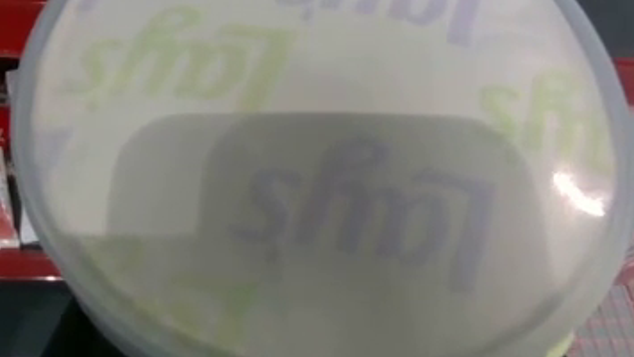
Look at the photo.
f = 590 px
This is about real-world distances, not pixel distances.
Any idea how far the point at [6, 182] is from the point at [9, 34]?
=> 391 mm
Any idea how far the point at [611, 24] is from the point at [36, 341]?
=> 957 mm
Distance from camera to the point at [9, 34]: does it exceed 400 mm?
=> Nope
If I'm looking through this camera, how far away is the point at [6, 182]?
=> 649 mm
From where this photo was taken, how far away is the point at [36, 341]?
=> 967 mm
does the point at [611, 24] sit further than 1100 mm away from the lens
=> Nope
